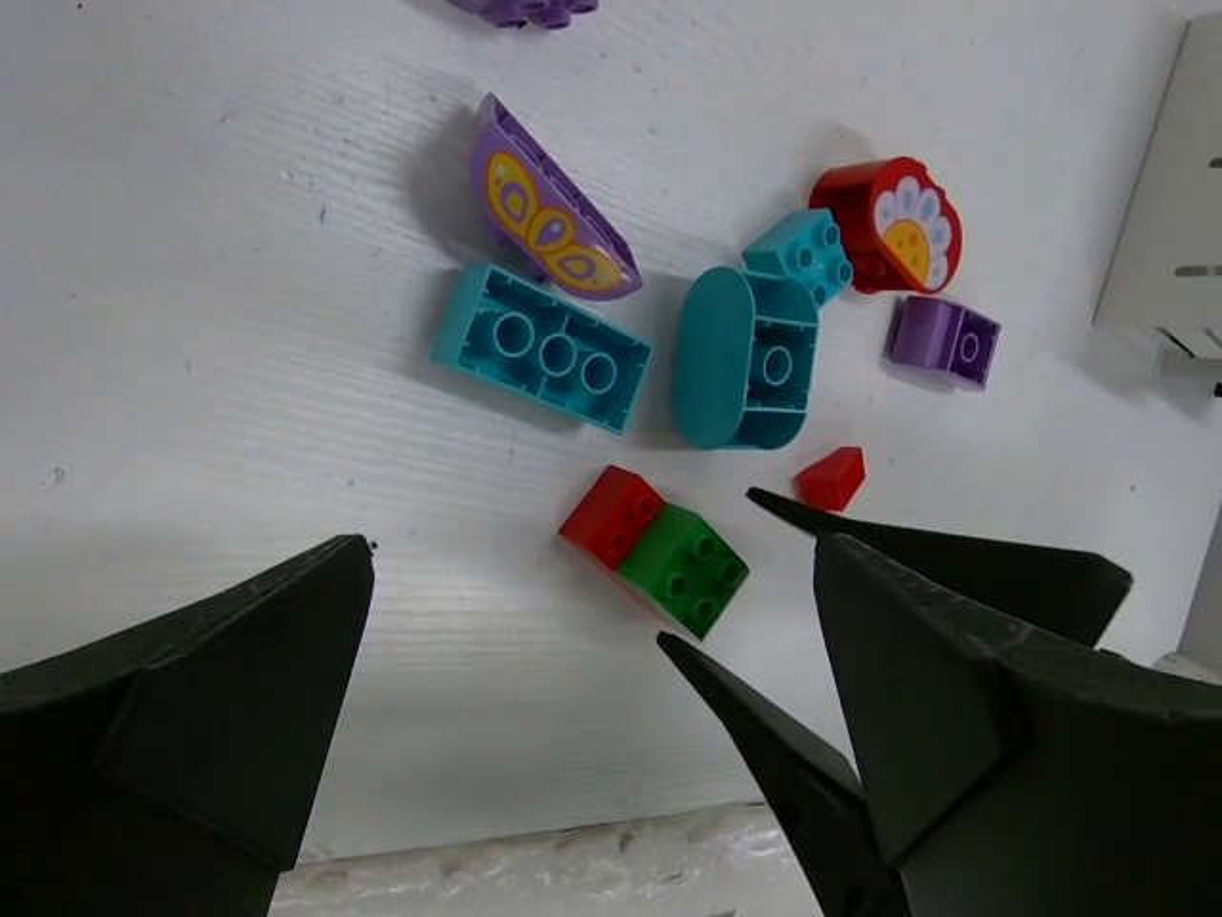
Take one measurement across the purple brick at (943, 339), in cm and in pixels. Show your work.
Real size ≈ 3.2 cm
Opposite edges: (932, 373), (955, 304)
Apparent size = √((955 - 932)² + (373 - 304)²) = 73 px
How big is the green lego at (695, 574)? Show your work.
Real size ≈ 3.8 cm
Opposite edges: (644, 534), (728, 600)
Apparent size = √((728 - 644)² + (600 - 534)²) = 107 px
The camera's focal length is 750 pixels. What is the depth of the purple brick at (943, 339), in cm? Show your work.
Depth = focal length · real size / apparent size = 750 · 3.2 / 73 = 32.9 cm
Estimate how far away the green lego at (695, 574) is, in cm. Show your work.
Depth = focal length · real size / apparent size = 750 · 3.8 / 107 = 26.6 cm
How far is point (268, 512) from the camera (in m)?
0.212
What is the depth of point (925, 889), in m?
0.099
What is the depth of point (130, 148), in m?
0.178
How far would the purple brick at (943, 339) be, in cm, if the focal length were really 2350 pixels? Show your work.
Depth = focal length · real size / apparent size = 2350 · 3.2 / 73 = 103.0 cm
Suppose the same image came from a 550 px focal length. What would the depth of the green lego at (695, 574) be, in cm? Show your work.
Depth = focal length · real size / apparent size = 550 · 3.8 / 107 = 19.5 cm
